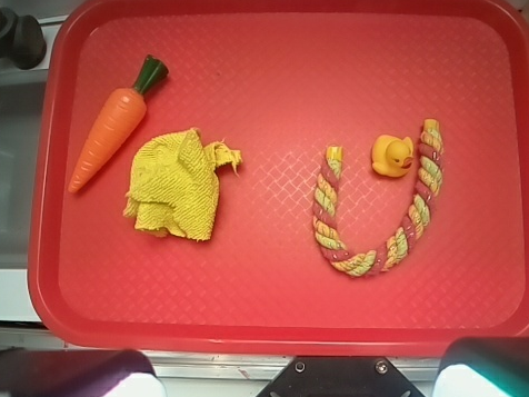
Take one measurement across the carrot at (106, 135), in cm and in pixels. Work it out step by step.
True size ≈ 12.8 cm
Endpoints: (69, 192), (158, 59)
Size in pixels = √((158 − 69)² + (192 − 59)²) = 160 px
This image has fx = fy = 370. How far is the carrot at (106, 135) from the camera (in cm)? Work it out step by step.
Depth = focal length × true size / size in pixels = 370 × 12.8 / 160 = 29.6 cm
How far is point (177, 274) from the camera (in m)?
0.291
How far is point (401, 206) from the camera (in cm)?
29.1
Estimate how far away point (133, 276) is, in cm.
29.2
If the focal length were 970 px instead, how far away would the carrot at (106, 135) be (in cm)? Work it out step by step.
Depth = focal length × true size / size in pixels = 970 × 12.8 / 160 = 77.6 cm
